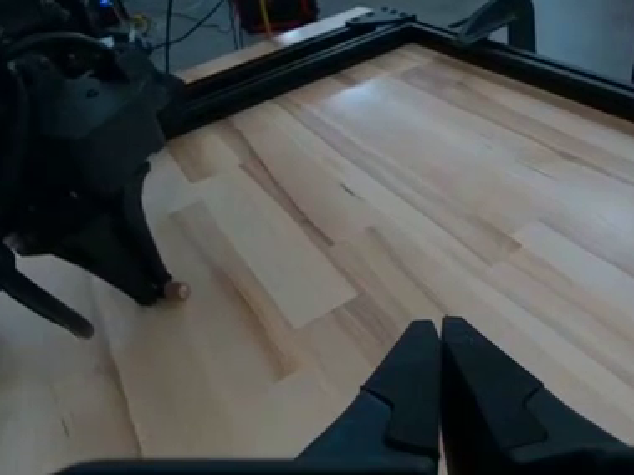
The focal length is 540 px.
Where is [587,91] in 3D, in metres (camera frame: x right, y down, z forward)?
(0.215, -0.117, 0.412)

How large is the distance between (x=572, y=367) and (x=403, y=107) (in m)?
0.304

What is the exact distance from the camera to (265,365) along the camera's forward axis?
0.938ft

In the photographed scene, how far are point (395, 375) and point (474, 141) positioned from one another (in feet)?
1.203

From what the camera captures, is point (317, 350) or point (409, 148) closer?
point (317, 350)

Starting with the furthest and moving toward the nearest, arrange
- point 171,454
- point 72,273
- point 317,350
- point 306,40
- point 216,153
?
point 306,40 → point 216,153 → point 72,273 → point 317,350 → point 171,454

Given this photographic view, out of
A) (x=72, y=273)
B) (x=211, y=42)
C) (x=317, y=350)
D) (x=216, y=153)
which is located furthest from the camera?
(x=211, y=42)

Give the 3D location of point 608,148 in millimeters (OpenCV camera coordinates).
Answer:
(207, -64, 366)

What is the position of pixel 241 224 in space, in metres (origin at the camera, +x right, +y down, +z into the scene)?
(-0.052, -0.009, 0.395)

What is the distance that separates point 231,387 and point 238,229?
5.40 inches

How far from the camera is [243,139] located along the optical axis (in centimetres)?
50.4

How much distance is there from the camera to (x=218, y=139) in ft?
1.691

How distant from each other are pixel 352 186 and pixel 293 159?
72mm

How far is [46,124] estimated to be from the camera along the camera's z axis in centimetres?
25.9

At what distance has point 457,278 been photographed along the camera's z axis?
0.301 metres

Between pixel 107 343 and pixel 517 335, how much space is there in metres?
0.231

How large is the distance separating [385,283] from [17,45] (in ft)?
0.707

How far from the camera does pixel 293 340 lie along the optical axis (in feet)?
0.968

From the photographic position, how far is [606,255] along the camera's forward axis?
28.7 cm

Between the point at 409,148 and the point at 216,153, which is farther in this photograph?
the point at 216,153

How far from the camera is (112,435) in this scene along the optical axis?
0.901 feet

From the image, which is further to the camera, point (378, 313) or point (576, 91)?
point (576, 91)

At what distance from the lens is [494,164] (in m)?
0.382
